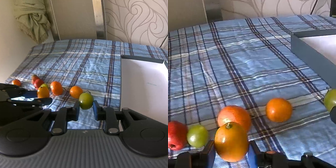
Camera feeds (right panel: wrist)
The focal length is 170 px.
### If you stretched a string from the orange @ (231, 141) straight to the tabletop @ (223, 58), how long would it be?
The distance of the orange @ (231, 141) from the tabletop @ (223, 58) is about 9.6 inches.

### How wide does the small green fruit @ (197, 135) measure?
The span of the small green fruit @ (197, 135) from edge to edge is 1.0 inches.

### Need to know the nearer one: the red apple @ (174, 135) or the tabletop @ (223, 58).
The nearer to the camera, of the red apple @ (174, 135) and the tabletop @ (223, 58), is the red apple.

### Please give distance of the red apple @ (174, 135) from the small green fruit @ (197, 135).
The red apple @ (174, 135) and the small green fruit @ (197, 135) sit about 1.1 inches from each other.

